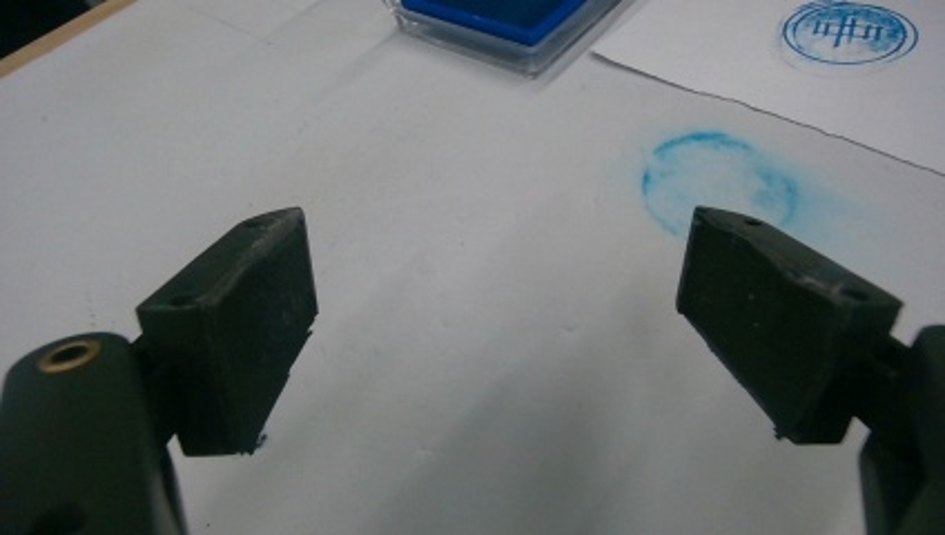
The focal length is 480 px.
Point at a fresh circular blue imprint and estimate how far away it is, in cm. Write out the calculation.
Location: (707, 170)
Edges: (642, 189), (786, 173)
Apparent size = √((786 - 642)² + (189 - 173)²) = 145 px
True size ≈ 4.4 cm
Distance = focal length · true size / apparent size = 480 · 4.4 / 145 = 14.6 cm
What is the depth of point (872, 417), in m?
0.063
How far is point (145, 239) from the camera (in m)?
0.190
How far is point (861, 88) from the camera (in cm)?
16.5
